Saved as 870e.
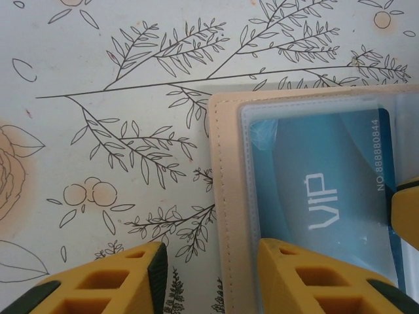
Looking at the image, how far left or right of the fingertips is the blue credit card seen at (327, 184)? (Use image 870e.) right by 1.7 inches
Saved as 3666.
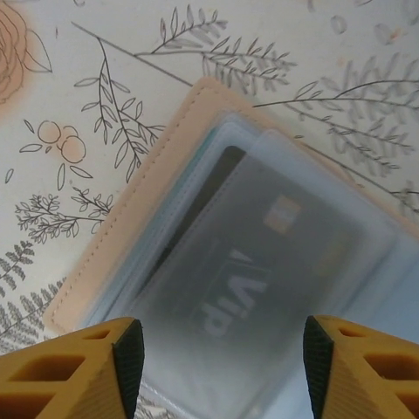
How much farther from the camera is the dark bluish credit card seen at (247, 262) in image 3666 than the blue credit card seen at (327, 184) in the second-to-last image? 0.8 inches
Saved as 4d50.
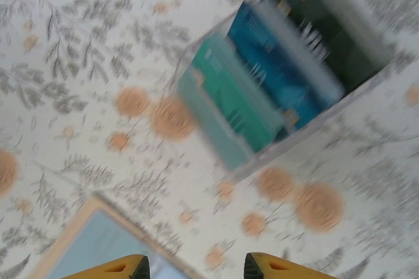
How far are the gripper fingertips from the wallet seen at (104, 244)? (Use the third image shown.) 6.4 inches
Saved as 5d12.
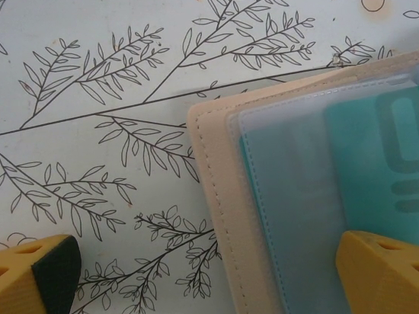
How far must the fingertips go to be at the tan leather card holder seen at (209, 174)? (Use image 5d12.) 0.9 inches
